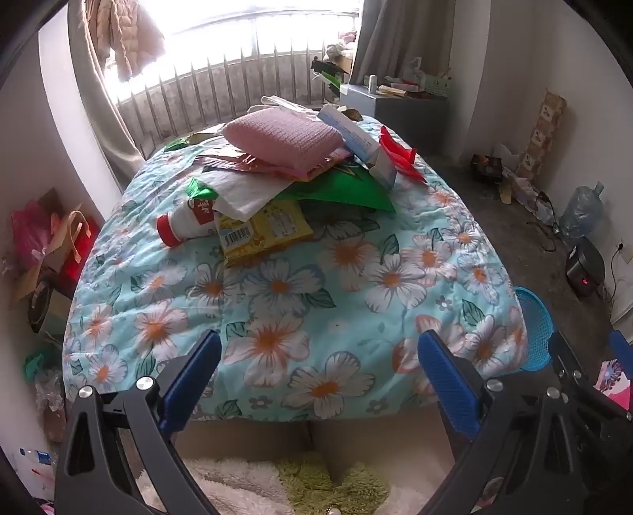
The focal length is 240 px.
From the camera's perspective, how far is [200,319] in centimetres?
20.1

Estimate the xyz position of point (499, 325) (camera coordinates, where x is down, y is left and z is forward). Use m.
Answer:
(0.058, -0.183, 0.188)

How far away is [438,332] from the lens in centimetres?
18.3

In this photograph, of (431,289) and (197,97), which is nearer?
(431,289)

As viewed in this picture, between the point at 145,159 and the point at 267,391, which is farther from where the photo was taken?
the point at 145,159

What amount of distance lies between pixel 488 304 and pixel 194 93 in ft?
8.057

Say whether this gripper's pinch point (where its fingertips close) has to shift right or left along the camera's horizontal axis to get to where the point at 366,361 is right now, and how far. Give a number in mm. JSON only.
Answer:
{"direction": "right", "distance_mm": 38}

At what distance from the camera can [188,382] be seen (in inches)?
2.78

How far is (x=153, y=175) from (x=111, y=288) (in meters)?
0.261

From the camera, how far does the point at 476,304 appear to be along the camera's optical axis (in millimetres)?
202

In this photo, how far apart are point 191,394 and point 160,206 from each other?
32.7cm

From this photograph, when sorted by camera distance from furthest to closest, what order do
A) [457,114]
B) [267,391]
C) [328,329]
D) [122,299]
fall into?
[457,114] > [122,299] > [328,329] > [267,391]

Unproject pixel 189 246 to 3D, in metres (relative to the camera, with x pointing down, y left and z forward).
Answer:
(-0.023, 0.144, 0.249)

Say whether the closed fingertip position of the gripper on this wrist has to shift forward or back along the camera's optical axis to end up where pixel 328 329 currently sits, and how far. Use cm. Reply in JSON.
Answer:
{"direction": "forward", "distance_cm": 5.8}

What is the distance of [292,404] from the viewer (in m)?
0.169

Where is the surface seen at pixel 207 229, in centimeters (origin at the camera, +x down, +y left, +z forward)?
(-4.2, 12.1, 25.0)

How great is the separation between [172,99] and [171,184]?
209.1 cm

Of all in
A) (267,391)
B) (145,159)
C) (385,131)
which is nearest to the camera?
(267,391)

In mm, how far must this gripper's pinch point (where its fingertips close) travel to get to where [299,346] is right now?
55

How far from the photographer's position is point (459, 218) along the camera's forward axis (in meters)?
0.279

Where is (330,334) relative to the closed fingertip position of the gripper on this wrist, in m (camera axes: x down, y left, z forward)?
(0.018, -0.011, 0.056)

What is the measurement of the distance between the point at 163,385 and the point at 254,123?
21.6 centimetres

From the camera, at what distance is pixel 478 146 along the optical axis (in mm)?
1208

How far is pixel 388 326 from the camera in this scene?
7.39 inches

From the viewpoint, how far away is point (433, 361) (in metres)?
0.086

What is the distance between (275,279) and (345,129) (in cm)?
21.7

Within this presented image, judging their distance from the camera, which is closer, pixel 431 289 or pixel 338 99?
pixel 431 289
